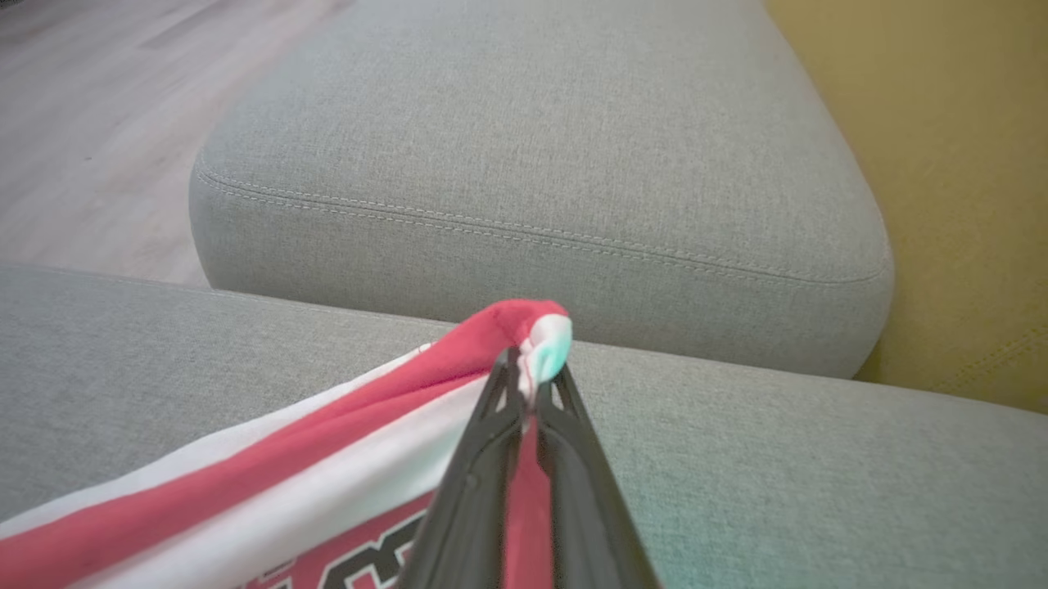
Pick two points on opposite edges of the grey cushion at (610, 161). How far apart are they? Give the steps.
Actual size: about 50.2 cm
Opposite edges: (233, 108), (872, 199)
Size in the image = sqrt((872 - 233)^2 + (199 - 108)^2) = 645 px
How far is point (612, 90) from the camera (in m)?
0.31
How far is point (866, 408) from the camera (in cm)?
17.2
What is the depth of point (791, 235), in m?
0.26
